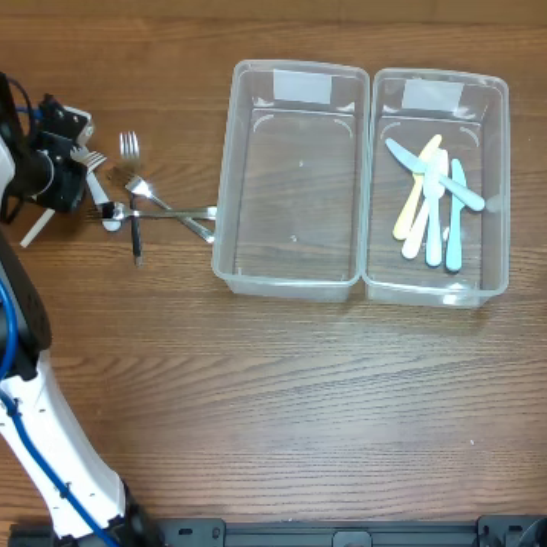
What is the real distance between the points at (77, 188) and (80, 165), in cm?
2.9
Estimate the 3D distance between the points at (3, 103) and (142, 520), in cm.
48.1
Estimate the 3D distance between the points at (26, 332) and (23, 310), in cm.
1.7
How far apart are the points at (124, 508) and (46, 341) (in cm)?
21.0
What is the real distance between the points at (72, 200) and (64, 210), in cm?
1.5
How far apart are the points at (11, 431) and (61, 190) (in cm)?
37.5
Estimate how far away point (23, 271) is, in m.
0.57
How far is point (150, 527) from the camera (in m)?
0.72
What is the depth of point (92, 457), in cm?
66.6
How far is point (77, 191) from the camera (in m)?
0.87
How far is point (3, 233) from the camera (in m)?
0.55
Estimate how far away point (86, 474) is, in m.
0.64
